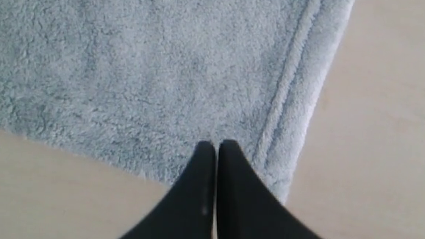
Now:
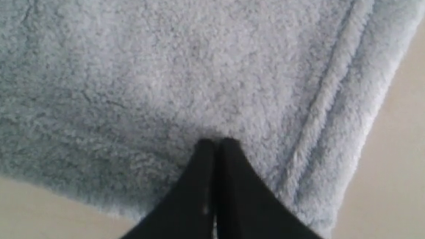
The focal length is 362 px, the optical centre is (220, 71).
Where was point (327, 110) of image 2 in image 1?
[283, 103]
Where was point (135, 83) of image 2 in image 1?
[157, 87]
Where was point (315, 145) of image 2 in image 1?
[276, 127]
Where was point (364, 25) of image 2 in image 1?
[302, 47]
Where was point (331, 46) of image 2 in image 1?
[283, 61]
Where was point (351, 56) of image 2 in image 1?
[296, 67]
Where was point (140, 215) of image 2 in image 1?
[159, 176]
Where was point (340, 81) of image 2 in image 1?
[290, 84]
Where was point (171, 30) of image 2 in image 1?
[180, 52]
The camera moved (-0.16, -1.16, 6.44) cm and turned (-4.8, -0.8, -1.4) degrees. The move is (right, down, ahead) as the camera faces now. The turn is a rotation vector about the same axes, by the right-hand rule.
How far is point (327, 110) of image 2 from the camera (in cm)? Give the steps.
Match in image 1: (283, 103)
Lens distortion: small
With the camera's turn undone = (283, 103) rotated by (4.8, 0.8, 1.4) degrees = (288, 74)
Parallax in x = 288 - 327 = -39 px
Pixels from centre = 288 - 220 = 68 px
Depth = (focal length * move right - pixels from centre * move ahead) / parallax = (362 * (-0.16) - 68 * 6.44) / (-39) = (-57.92 - 437.92) / (-39) = -495.84 / (-39) = 12.7 cm
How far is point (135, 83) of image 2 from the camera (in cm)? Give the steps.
Match in image 1: (157, 87)
Lens distortion: small
With the camera's turn undone = (157, 87) rotated by (4.8, 0.8, 1.4) degrees = (162, 55)
Parallax in y = 55 - 83 = -28 px
Pixels from centre = 55 - 71 = -16 px
Depth = (focal length * move down - pixels from centre * move ahead) / parallax = (362 * (-1.16) - (-16) * 6.44) / (-28) = (-419.92 - (-103.04)) / (-28) = -316.88 / (-28) = 11.3 cm
